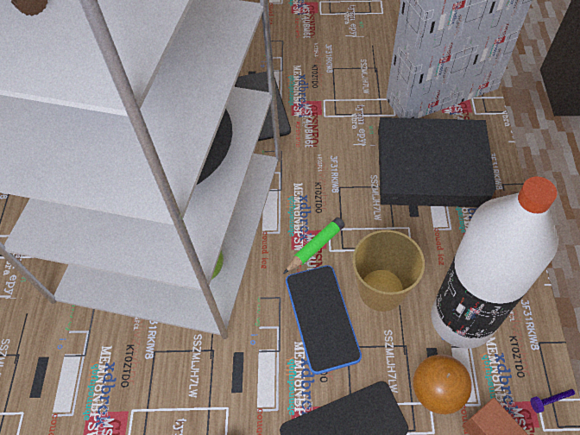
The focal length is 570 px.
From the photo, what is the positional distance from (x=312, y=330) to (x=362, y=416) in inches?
4.95

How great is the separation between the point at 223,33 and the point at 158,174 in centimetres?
26.1

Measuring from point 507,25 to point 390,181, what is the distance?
0.963 feet

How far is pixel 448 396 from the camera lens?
65.8cm

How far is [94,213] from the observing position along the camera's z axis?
2.285 ft

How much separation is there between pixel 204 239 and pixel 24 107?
232 millimetres

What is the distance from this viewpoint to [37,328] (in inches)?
30.98

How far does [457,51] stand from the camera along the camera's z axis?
33.33 inches

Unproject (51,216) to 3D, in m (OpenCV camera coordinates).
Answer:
(-0.284, -0.001, 0.697)

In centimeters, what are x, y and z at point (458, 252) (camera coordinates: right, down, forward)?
(18.6, 3.9, 62.2)

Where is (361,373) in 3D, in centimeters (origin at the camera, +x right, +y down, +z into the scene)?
(9.2, 20.1, 73.5)

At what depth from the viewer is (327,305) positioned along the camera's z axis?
776 millimetres

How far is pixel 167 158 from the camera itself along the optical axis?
0.551 m

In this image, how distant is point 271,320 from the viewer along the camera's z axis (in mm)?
778

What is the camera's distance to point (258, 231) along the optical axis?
85.0 cm

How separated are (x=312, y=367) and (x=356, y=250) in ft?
0.525

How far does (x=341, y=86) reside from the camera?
99.3 cm

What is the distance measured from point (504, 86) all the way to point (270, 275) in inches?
68.10
